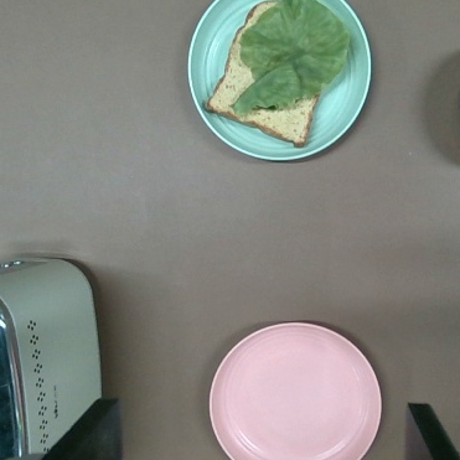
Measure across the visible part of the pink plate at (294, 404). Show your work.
Real size ≈ 20.1 cm
Edges: (210, 405), (382, 405)
Size in pixels = 382 - 210 = 172 px
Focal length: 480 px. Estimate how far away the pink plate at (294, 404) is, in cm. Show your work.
Depth = focal length * real size / size in pixels = 480 * 20.1 / 172 = 56.1 cm
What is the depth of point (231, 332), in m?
0.570
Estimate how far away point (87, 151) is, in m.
0.554
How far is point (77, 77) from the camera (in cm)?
54.7
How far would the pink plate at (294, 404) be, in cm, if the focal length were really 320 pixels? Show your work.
Depth = focal length * real size / size in pixels = 320 * 20.1 / 172 = 37.4 cm
